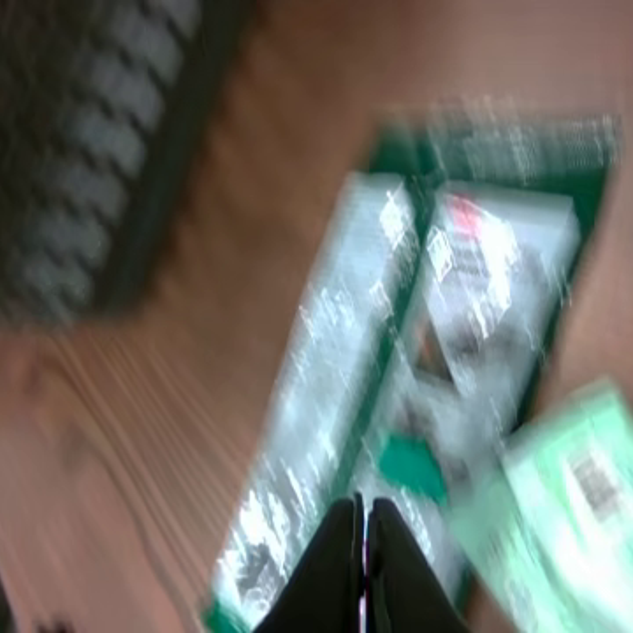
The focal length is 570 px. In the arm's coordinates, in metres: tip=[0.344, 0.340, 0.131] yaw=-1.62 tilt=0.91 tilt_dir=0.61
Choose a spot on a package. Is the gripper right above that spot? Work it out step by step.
Package: at (593, 542)
Where the gripper would land: (597, 492)
Gap right in the picture ≈ -0.002 m
Gap up in the picture ≈ -0.016 m
Picture right, in the arm's axes = (cos(yaw), sin(yaw)) = (cos(-1.62), sin(-1.62)) = (-0.049, -0.999)
Picture up, in the arm's axes = (-sin(yaw), cos(yaw)) = (0.999, -0.049)
Move = gap right × picture right + gap up × picture up = -0.002 × (-0.049, -0.999) + (-0.016) × (0.999, -0.049) = (-0.016, 0.003) m
New position = tip + move = (0.344, 0.340) + (-0.016, 0.003) = (0.328, 0.343) m
Length of the move = √((-0.016)² + 0.003²) = 0.016 m
Lined up (within 0.02 m)? 0.016 < 0.02, so yes
